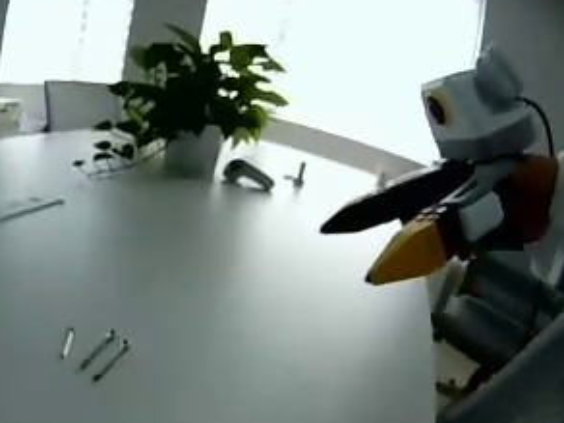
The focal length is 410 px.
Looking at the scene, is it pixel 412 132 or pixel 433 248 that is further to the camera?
pixel 412 132

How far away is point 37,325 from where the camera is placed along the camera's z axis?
282 mm

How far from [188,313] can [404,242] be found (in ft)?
0.757

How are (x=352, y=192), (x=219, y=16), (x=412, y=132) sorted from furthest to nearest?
1. (x=219, y=16)
2. (x=412, y=132)
3. (x=352, y=192)

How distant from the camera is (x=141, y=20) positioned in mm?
2754

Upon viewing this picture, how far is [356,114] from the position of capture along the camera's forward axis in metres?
2.496

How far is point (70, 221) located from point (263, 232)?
0.297 metres

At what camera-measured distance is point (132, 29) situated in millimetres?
2796

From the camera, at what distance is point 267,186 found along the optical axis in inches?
38.57

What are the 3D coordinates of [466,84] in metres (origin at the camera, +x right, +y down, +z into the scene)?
(0.132, -0.094, 0.260)

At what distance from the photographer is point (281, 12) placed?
8.243ft

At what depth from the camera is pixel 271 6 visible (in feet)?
8.269

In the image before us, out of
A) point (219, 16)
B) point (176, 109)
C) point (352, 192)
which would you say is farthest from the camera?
point (219, 16)

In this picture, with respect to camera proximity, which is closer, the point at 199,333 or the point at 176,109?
the point at 199,333

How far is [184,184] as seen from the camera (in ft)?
2.776

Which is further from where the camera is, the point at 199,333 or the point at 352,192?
the point at 352,192

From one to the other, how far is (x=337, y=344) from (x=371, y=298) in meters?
0.153

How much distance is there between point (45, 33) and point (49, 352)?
398.7 centimetres

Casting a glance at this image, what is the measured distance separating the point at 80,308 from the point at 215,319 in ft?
0.416

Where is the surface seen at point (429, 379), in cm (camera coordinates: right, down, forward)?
(15.8, 15.7, 37.5)

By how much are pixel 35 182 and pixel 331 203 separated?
678mm

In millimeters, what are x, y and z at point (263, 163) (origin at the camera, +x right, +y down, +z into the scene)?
(-56, -160, 1364)

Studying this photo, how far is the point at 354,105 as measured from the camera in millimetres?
2487
